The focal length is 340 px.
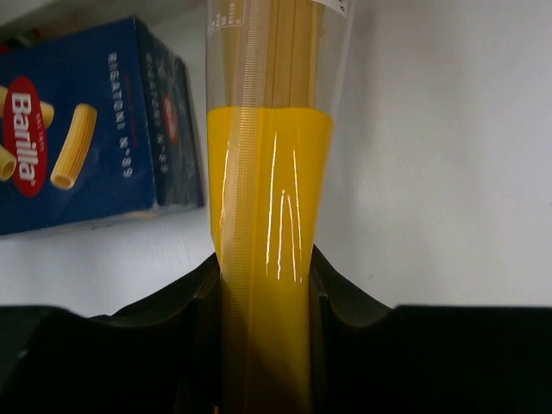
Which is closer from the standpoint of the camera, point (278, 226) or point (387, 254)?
point (278, 226)

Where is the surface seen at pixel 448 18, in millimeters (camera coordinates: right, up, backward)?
(134, 152, -273)

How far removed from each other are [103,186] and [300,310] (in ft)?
0.690

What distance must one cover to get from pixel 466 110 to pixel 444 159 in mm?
42

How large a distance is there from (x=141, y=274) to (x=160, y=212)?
0.268ft

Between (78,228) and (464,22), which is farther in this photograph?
(78,228)

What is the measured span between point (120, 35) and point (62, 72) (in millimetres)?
51

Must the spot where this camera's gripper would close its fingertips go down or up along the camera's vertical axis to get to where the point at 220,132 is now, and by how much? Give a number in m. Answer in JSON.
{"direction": "up", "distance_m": 0.044}

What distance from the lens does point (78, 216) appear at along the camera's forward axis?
0.238m

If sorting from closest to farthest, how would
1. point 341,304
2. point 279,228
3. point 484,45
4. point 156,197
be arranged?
point 341,304 → point 279,228 → point 156,197 → point 484,45

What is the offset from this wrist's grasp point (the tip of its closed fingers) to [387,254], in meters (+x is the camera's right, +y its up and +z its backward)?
(0.089, -0.021, -0.123)

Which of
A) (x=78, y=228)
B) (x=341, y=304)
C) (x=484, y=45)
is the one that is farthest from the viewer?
(x=78, y=228)

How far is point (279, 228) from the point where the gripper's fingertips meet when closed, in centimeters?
4.3

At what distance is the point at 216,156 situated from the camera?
0.118 meters

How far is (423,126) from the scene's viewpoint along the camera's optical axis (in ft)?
0.893

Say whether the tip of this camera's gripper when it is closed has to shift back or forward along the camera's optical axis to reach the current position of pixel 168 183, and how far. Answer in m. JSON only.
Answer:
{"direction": "forward", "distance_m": 0.096}

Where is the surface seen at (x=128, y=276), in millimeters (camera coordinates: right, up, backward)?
(-142, -66, -309)

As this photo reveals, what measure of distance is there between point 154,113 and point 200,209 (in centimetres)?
9.4

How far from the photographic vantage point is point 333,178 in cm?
28.2

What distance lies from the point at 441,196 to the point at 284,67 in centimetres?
20.1

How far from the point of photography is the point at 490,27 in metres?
0.267

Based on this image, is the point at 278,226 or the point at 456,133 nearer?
the point at 278,226

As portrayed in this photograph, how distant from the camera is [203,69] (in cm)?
30.7

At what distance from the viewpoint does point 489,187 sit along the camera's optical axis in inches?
10.30

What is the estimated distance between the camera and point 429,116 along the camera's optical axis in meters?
0.272

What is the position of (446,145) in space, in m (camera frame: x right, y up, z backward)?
(0.130, 0.047, -0.269)

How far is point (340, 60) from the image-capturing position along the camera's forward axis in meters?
0.129
